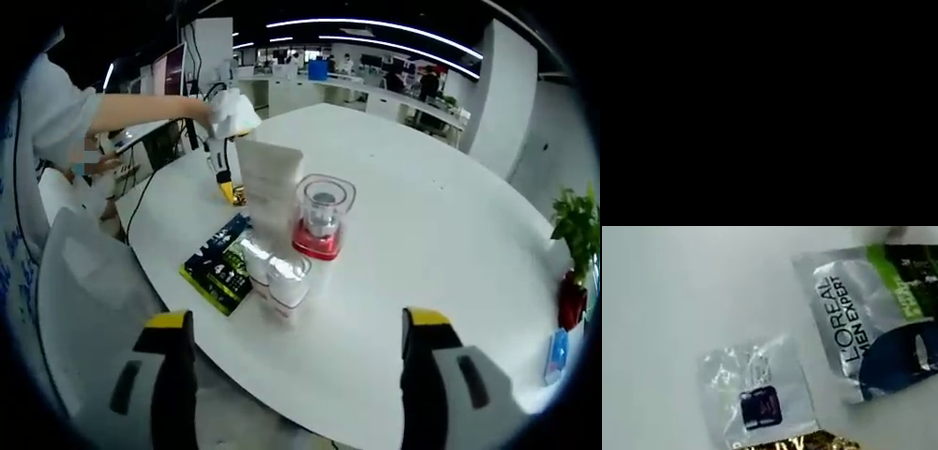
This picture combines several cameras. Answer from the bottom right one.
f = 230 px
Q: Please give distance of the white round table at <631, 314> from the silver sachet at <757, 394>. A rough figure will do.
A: About 127 mm.
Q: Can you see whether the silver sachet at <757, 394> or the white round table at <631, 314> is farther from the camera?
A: The white round table, by depth.
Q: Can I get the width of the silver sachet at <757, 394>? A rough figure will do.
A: Somewhere near 65 mm.
